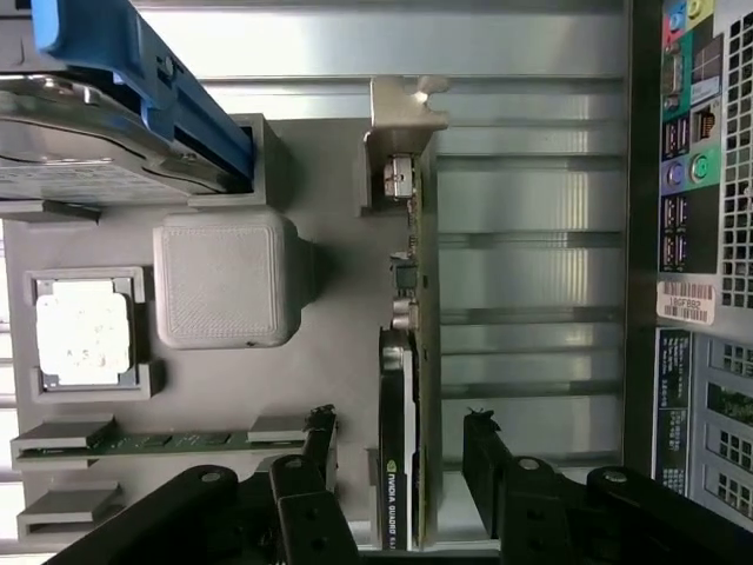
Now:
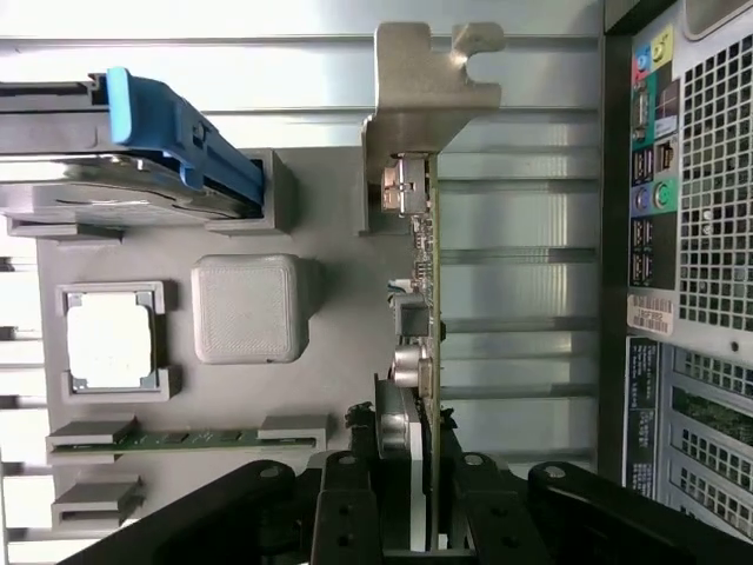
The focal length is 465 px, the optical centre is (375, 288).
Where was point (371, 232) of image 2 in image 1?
[372, 210]
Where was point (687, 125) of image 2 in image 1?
[733, 85]
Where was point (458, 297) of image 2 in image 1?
[468, 285]
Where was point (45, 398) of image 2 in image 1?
[14, 397]
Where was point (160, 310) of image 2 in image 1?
[140, 298]
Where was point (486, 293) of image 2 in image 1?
[500, 281]
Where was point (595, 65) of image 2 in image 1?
[621, 28]
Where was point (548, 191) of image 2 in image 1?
[568, 169]
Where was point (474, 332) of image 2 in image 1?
[486, 324]
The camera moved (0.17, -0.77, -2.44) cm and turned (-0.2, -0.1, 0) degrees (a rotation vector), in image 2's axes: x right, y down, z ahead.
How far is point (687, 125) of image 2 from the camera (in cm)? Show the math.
Same point in image 1: (733, 85)
Lens distortion: small
With the camera's turn undone = (733, 85) rotated by (0.2, 0.1, 0) degrees = (735, 83)
Disparity in x = 735 - 687 = 48 px
Pixels from centre = 735 - 375 = 360 px
Depth = (focal length × move right - pixels from centre × move ahead) / disparity = (465 × 0.17 - 360 × (-2.44)) / 48 = (79.05 - (-878.4)) / 48 = 957.45 / 48 = 19.9 cm
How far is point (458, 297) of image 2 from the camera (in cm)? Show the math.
Same point in image 1: (468, 285)
Lens distortion: small
With the camera's turn undone = (468, 285) rotated by (0.2, 0.1, 0) degrees = (469, 283)
Disparity in y = 283 - 297 = -14 px
Pixels from centre = 283 - 288 = -5 px
Depth = (focal length × move down - pixels from centre × move ahead) / disparity = (465 × (-0.77) - (-5) × (-2.44)) / (-14) = (-358.05 - 12.2) / (-14) = -370.25 / (-14) = 26.4 cm
